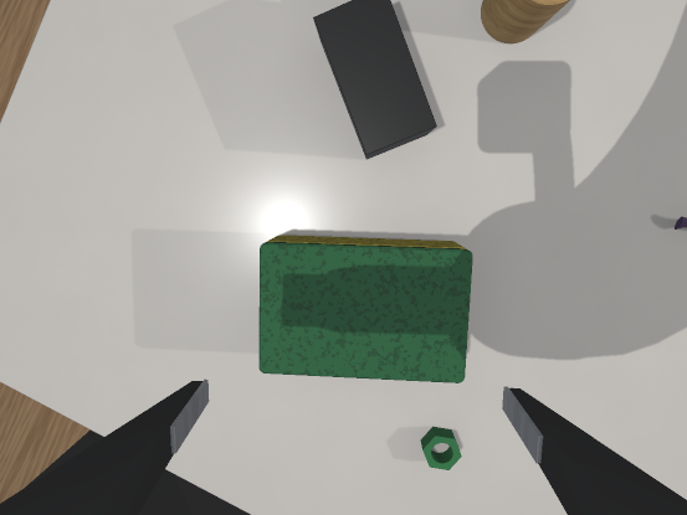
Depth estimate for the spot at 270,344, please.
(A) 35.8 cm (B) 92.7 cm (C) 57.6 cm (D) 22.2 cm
D
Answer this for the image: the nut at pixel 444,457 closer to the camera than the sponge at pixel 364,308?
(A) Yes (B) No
B
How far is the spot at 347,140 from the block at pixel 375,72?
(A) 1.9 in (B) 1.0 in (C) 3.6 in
A
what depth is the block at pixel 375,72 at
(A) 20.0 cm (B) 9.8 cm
A
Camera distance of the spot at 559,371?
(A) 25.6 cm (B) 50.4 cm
A
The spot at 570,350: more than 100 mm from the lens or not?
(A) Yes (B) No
A
